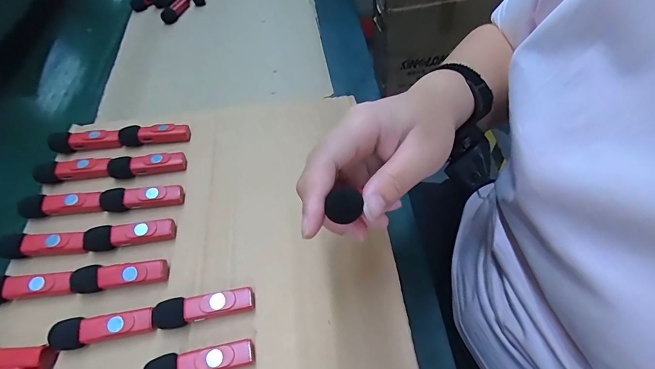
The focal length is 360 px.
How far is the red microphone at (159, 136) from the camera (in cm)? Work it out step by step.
Edges: (118, 137), (190, 133)
True size across the line of sight ≈ 7.0 cm
Size in the image = √((190 - 118)² + (137 - 133)²) = 72 px
Depth = focal length · true size / size in the image = 360 · 7.0 / 72 = 35.0 cm
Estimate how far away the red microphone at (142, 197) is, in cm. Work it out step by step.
Edges: (99, 202), (184, 193)
True size across the line of sight ≈ 7.3 cm
Size in the image = √((184 - 99)² + (202 - 193)²) = 85 px
Depth = focal length · true size / size in the image = 360 · 7.3 / 85 = 30.9 cm
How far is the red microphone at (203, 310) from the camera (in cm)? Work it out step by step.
Edges: (152, 317), (254, 300)
True size across the line of sight ≈ 7.2 cm
Size in the image = √((254 - 152)² + (317 - 300)²) = 103 px
Depth = focal length · true size / size in the image = 360 · 7.2 / 103 = 25.2 cm
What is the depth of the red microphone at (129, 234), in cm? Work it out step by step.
Edges: (83, 241), (176, 229)
True size across the line of sight ≈ 7.5 cm
Size in the image = √((176 - 83)² + (241 - 229)²) = 94 px
Depth = focal length · true size / size in the image = 360 · 7.5 / 94 = 28.7 cm
